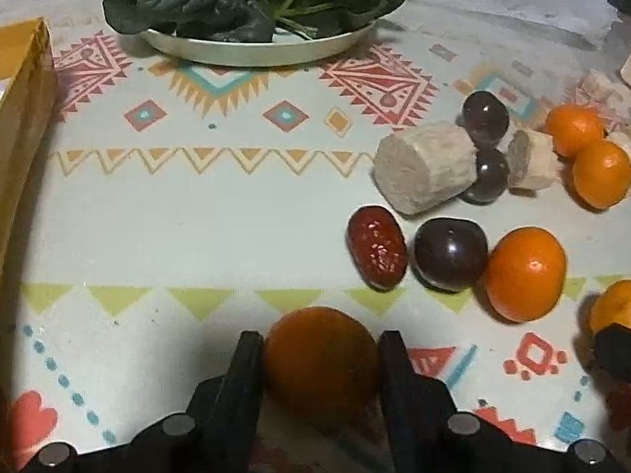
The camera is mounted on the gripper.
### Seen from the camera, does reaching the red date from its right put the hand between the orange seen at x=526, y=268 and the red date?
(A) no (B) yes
B

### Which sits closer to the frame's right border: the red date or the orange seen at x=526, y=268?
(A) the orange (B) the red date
A

